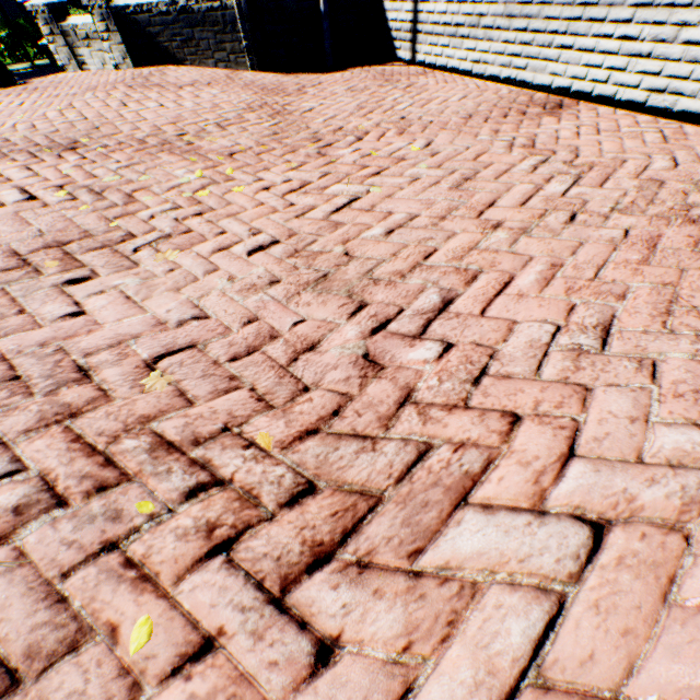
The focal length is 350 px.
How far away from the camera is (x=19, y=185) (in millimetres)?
2807

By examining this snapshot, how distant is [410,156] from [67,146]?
3314 mm

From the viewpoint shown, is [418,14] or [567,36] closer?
[567,36]

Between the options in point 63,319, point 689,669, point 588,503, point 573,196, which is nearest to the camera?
point 689,669

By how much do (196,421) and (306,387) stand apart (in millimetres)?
440

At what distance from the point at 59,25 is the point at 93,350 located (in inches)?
309

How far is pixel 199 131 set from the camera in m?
3.67

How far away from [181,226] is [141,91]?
157 inches

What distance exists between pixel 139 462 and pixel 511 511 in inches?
49.5

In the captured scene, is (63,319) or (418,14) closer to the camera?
(63,319)

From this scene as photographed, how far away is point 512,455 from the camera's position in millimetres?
1204

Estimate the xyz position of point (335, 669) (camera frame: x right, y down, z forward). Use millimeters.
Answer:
(-36, 788, 862)

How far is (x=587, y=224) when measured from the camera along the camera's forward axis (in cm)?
218

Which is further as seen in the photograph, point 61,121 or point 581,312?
point 61,121

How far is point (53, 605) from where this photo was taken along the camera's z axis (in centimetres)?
96

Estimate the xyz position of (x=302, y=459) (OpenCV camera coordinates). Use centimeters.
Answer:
(-17, 39, 123)

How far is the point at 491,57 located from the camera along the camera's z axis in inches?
181

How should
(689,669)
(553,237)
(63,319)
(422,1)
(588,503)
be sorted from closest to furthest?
(689,669) < (588,503) < (63,319) < (553,237) < (422,1)

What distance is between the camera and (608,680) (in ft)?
2.71

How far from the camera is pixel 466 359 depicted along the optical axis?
1.50 m

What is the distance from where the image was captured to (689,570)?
0.96 meters

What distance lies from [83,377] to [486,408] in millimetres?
1669

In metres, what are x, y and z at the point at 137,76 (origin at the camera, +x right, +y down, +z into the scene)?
(-3.27, -4.21, 5.38)
